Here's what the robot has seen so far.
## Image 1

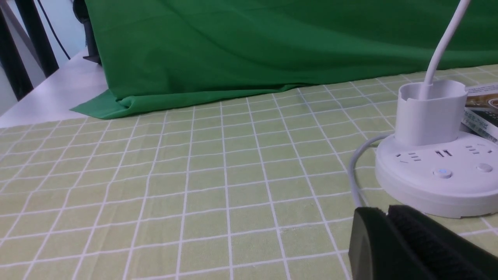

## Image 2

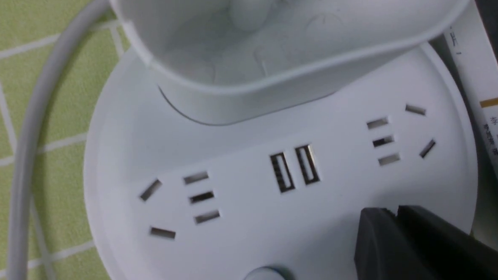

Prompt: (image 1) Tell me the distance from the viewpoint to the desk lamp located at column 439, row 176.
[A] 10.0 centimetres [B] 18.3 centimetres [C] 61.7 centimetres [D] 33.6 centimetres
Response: D

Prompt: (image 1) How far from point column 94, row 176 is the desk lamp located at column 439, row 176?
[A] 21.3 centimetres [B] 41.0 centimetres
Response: B

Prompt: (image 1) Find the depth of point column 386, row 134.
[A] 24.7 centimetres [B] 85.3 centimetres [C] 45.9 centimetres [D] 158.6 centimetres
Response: C

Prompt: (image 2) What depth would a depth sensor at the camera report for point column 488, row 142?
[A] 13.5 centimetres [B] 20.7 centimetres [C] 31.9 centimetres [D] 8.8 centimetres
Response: A

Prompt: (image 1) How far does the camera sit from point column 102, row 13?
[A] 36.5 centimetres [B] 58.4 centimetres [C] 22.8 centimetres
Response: B

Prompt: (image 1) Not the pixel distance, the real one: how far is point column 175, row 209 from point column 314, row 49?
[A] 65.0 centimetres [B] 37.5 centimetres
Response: B

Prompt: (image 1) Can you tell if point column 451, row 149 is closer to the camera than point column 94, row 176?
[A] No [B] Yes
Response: B

